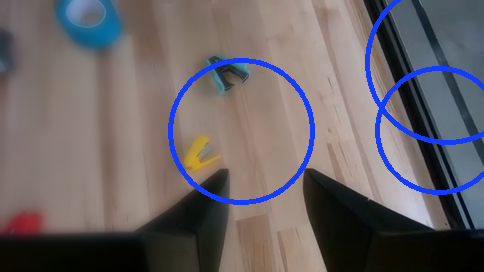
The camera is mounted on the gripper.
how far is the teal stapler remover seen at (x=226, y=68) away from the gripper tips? approx. 22.7cm
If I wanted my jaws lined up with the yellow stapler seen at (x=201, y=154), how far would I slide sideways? 6.2cm to the left
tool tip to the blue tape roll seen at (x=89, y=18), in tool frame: 21.1cm to the left / 8.8cm up / 24.4cm forward
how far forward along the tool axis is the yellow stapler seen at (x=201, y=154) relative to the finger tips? approx. 15.4cm
